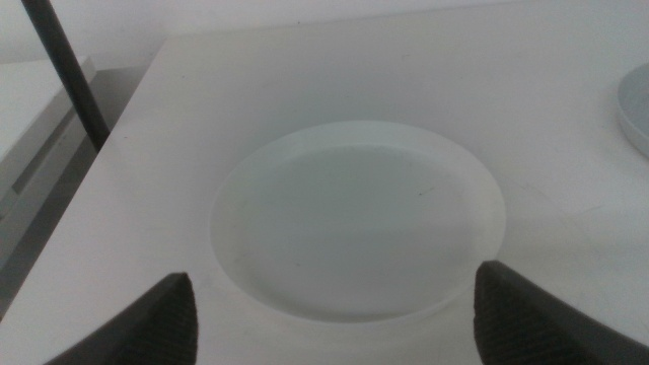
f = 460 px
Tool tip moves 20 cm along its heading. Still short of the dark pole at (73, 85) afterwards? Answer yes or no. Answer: yes
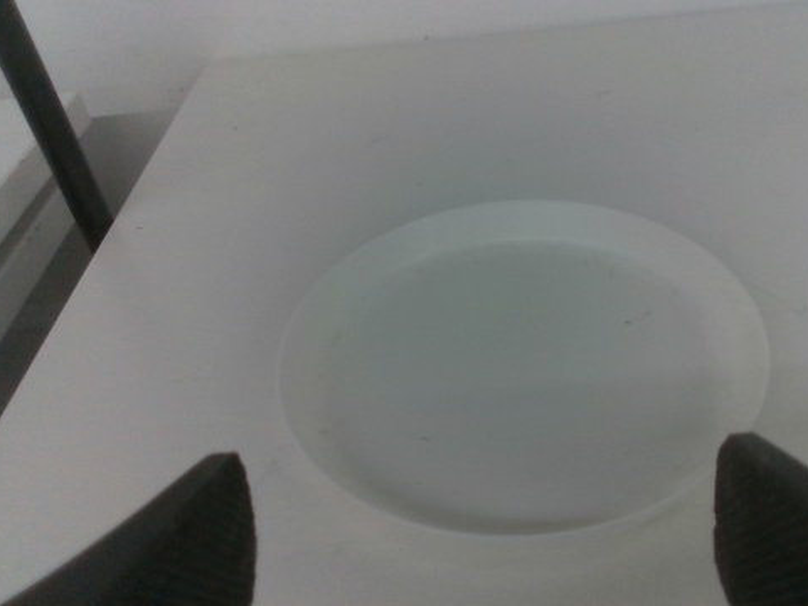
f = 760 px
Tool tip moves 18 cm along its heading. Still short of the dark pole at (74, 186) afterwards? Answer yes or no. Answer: yes
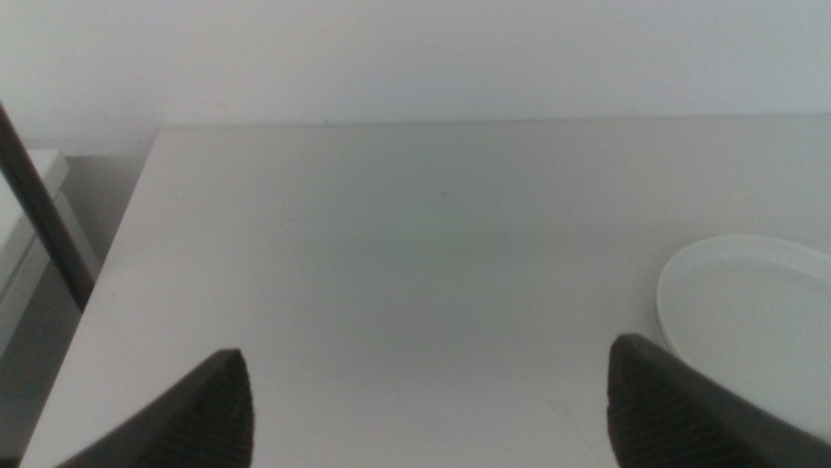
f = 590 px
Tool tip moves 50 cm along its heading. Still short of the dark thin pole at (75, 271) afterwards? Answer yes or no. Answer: no
